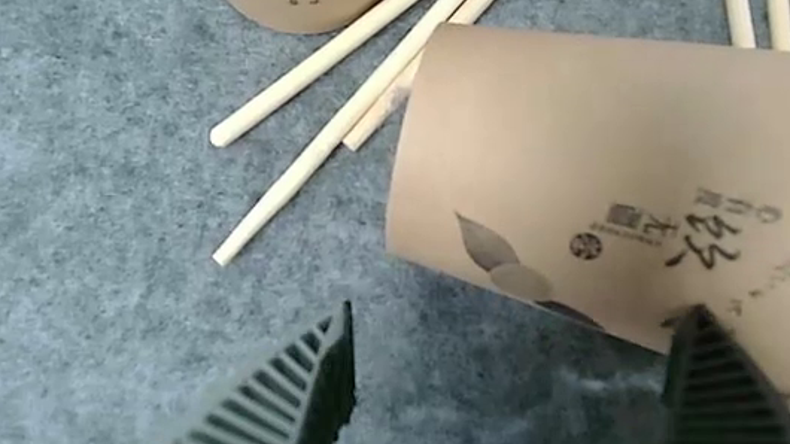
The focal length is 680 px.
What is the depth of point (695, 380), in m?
0.089
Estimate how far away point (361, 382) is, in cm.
15.6
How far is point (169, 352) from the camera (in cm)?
15.5
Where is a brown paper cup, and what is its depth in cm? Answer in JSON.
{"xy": [616, 184], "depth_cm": 10.8}
